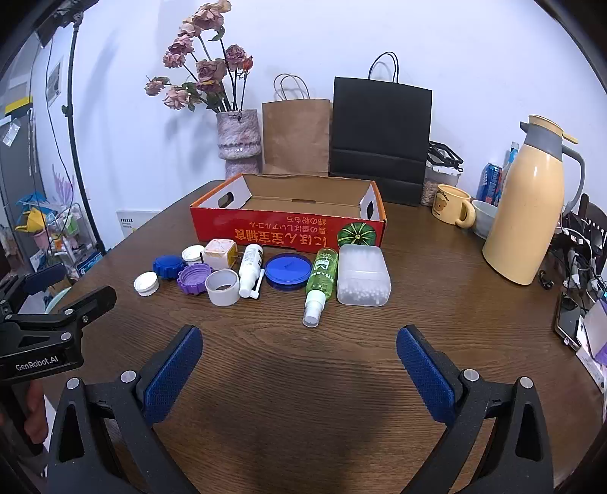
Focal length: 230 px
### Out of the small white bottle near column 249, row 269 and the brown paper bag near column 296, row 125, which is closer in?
The small white bottle.

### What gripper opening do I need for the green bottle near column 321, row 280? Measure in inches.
1.2 in.

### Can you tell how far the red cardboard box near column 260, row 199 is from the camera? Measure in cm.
57.1 cm.

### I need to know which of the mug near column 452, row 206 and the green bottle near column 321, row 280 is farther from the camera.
The mug.

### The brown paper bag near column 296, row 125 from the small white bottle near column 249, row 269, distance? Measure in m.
0.475 m.

